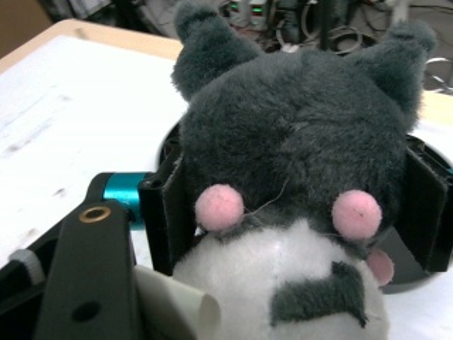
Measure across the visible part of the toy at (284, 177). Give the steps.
Physical span ≈ 6.1 cm
Endpoints: (184, 168), (399, 189)
Span in the image = √((399 - 184)² + (189 - 168)²) = 216 px
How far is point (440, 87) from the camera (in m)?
1.170
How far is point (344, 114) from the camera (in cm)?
8.1
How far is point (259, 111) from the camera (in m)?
0.080
